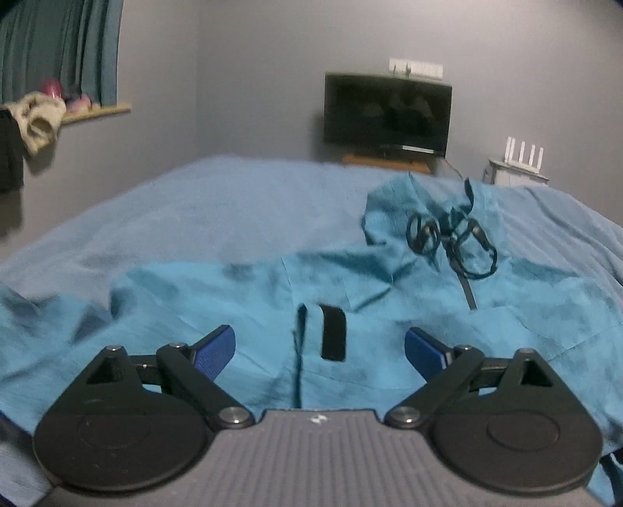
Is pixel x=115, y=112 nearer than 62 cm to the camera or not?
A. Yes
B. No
B

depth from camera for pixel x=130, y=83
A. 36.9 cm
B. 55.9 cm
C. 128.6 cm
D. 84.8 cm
C

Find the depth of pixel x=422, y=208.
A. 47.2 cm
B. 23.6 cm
A

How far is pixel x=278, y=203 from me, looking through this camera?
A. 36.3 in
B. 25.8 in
B

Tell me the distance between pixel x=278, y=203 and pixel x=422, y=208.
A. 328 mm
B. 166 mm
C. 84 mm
A

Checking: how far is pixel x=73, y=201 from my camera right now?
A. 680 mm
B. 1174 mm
B

